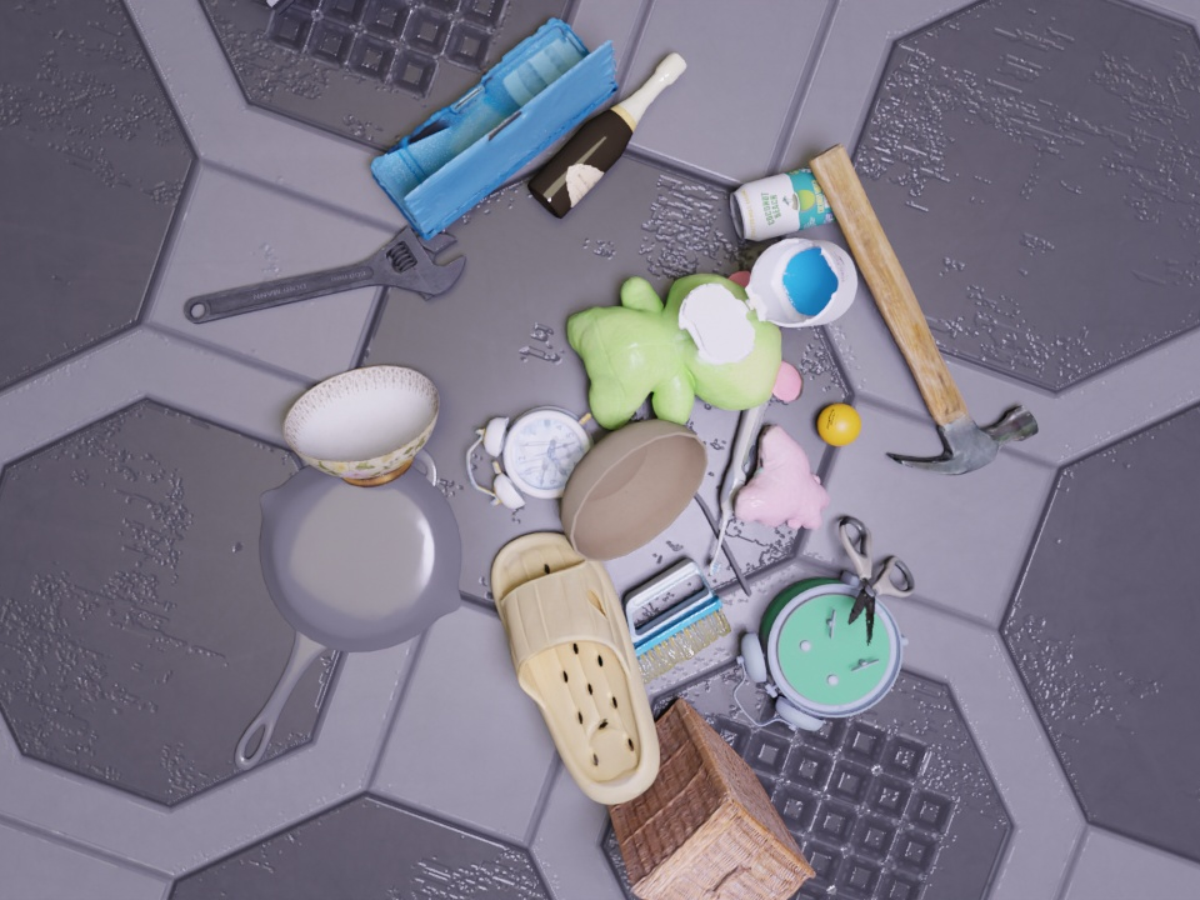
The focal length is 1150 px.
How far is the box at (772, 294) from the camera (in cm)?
98.6
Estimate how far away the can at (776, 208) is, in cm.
106.5
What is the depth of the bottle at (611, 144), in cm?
106.9
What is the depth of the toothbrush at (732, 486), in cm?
108.4
